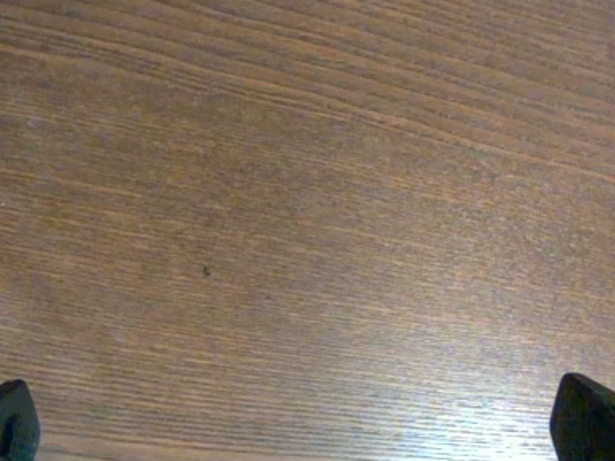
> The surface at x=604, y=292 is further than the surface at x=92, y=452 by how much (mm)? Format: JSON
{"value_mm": 33}
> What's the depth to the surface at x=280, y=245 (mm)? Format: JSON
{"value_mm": 217}
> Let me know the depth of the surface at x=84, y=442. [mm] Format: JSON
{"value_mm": 209}
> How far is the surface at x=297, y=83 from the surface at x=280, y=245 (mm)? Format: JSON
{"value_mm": 67}
